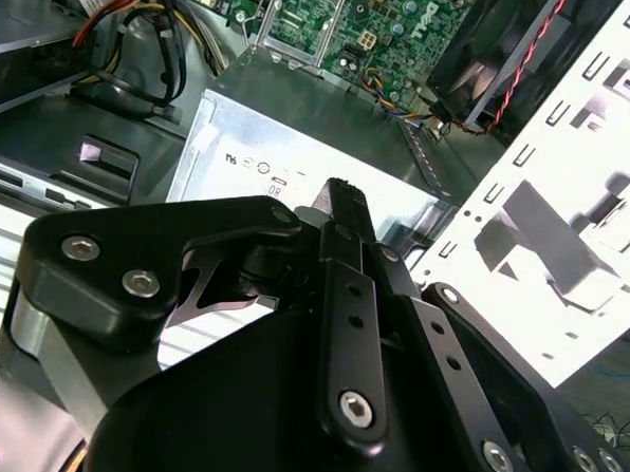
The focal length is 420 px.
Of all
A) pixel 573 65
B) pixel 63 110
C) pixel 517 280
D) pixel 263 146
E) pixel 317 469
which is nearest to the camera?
pixel 317 469

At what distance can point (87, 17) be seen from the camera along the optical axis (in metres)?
0.310

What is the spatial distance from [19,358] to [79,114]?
294mm

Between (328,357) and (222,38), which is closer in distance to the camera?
(328,357)

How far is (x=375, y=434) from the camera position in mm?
61

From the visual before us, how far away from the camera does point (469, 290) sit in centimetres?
46.1

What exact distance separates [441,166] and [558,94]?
0.099 m

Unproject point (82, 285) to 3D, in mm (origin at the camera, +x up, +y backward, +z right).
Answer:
(-8, -69, -39)

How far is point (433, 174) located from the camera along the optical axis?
25.4 cm

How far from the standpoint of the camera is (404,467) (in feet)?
0.217

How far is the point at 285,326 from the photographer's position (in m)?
0.086

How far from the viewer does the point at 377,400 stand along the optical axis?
0.067 m

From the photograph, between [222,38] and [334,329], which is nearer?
[334,329]

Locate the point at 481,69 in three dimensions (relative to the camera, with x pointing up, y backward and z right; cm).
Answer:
(8.6, -21.4, 8.6)

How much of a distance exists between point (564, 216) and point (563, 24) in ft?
0.891

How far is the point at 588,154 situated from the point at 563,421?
1.179 feet

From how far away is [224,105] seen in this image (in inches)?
7.84

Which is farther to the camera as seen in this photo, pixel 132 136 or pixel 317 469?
pixel 132 136

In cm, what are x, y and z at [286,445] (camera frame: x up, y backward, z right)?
(-3.1, -6.3, -0.4)

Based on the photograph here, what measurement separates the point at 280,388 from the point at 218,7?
0.987 feet

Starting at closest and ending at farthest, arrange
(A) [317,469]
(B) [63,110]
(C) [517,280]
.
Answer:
(A) [317,469], (B) [63,110], (C) [517,280]

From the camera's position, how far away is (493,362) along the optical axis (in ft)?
0.327

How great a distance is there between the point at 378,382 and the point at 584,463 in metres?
0.041
